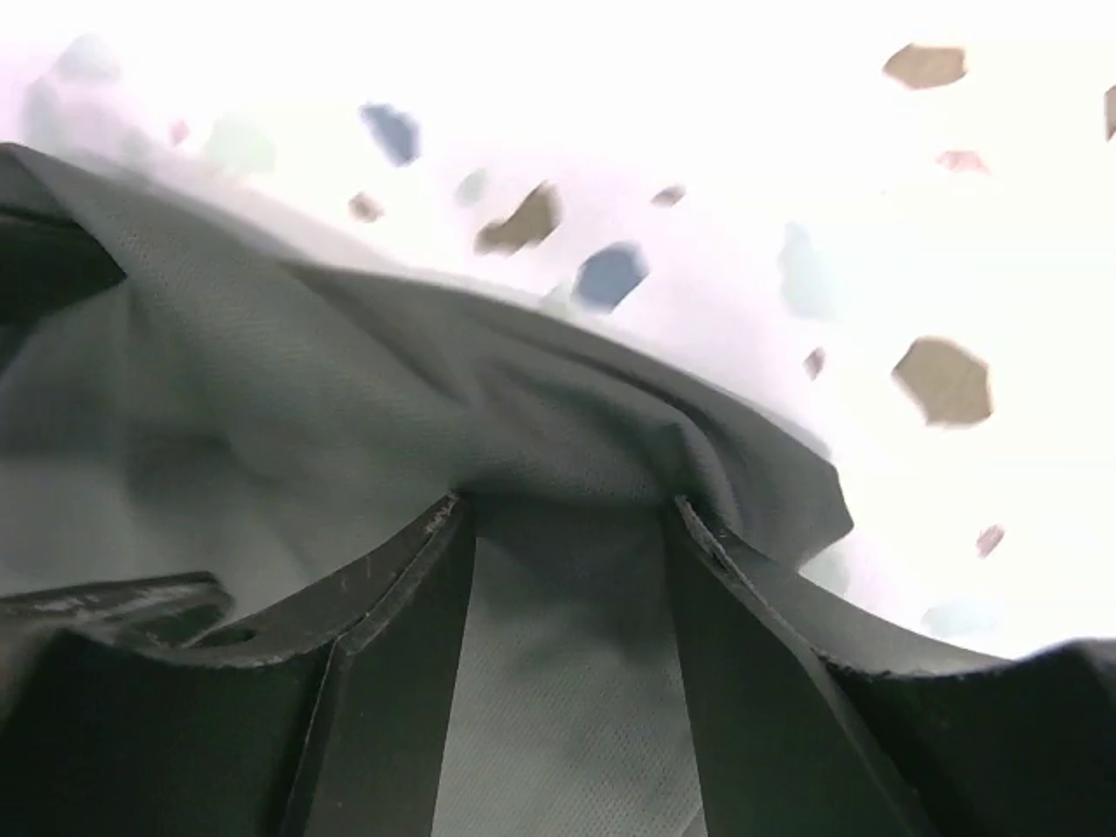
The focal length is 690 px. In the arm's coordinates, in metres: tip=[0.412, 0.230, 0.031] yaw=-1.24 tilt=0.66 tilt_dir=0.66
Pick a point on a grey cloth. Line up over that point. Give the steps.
Grey cloth: pixel (241, 414)
Spot straight below the gripper: (569, 506)
Error right in the picture ≈ -0.077 m
Error up in the picture ≈ 0.018 m
Picture right, in the arm's axes = (cos(yaw), sin(yaw)) = (cos(-1.24), sin(-1.24)) = (0.325, -0.946)
Picture up, in the arm's axes = (-sin(yaw), cos(yaw)) = (0.946, 0.325)
Move = error right · picture right + error up · picture up = -0.077 · (0.325, -0.946) + 0.018 · (0.946, 0.325) = (-0.008, 0.079) m
Target = tip + move = (0.412, 0.230) + (-0.008, 0.079) = (0.404, 0.309) m
Distance to move = √((-0.008)² + 0.079²) = 0.079 m
Lined up to begin with (within 0.02 m)? 0.079 ≥ 0.02, so no
